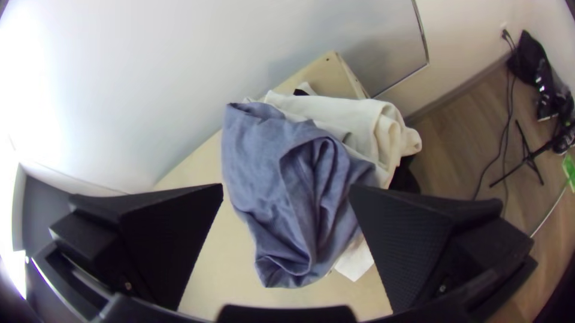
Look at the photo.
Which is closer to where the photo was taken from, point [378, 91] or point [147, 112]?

point [147, 112]

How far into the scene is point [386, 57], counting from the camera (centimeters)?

57.3 centimeters

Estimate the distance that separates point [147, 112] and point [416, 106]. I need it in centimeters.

112.8 centimeters

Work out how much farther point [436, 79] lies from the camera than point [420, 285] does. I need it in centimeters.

65.2 centimeters

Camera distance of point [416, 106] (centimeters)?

84.8 centimeters

